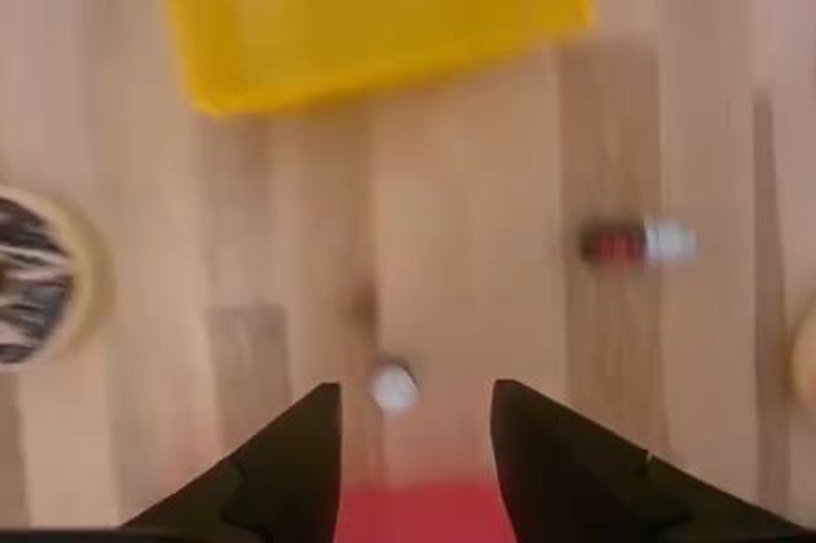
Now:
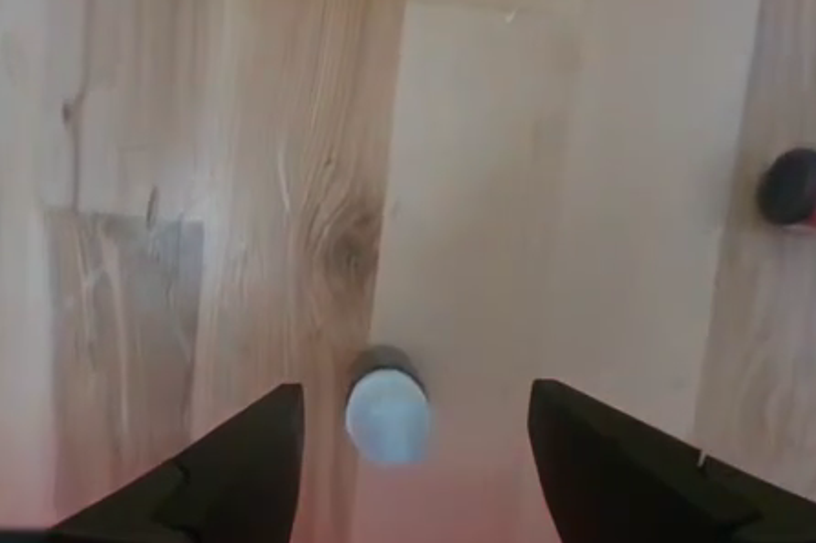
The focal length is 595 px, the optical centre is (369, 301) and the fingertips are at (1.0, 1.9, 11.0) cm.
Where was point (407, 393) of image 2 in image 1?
[401, 377]
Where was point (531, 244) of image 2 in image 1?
[461, 290]
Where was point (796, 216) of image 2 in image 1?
[594, 255]
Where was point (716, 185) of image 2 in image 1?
[553, 241]
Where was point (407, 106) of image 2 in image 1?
[382, 228]
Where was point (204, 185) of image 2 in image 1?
[283, 286]
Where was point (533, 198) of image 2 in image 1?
[458, 266]
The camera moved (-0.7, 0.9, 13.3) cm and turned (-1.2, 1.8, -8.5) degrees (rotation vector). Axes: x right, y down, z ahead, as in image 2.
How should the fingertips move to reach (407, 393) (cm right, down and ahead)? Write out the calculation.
In image 1: (401, 377)
Lens distortion: small
With the camera's turn undone = (401, 377) rotated by (1.2, -1.8, 8.5) degrees = (372, 367)
Disparity in x = 372 - 407 = -35 px
Pixels from centre = 372 - 369 = 3 px
Depth = (focal length × move right - pixels from centre × move ahead) / disparity = (595 × (-0.7) - 3 × 13.3) / (-35) = (-416.5 - 39.9) / (-35) = -456.4 / (-35) = 13.0 cm
Right of the camera = (x - centre x) × depth / focal length = (407 - 369) × 13.0 / 595 = 0.8 cm
Down from the camera = (y - centre y) × depth / focal length = (393 - 301) × 13.0 / 595 = 2.0 cm
From the fingertips = (right, down, depth) - fingertips = (0.8, 2.0, 13.0) - (1.0, 1.9, 11.0) = (-0.2, 0.1, 2.0) cm
Would the fingertips close on that exact spot? no
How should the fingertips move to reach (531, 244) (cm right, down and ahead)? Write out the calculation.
In image 1: (461, 290)
Lens distortion: small
With the camera's turn undone = (461, 290) rotated by (1.2, -1.8, 8.5) degrees = (444, 290)
Disparity in x = 444 - 531 = -87 px
Pixels from centre = 444 - 369 = 75 px
Depth = (focal length × move right - pixels from centre × move ahead) / disparity = (595 × (-0.7) - 75 × 13.3) / (-87) = (-416.5 - 997.5) / (-87) = -1414 / (-87) = 16.3 cm
Right of the camera = (x - centre x) × depth / focal length = (531 - 369) × 16.3 / 595 = 4.4 cm
Down from the camera = (y - centre y) × depth / focal length = (244 - 301) × 16.3 / 595 = -1.6 cm
From the fingertips = (right, down, depth) - fingertips = (4.4, -1.6, 16.3) - (1.0, 1.9, 11.0) = (3.4, -3.5, 5.3) cm
Would the fingertips close on that exact spot? no
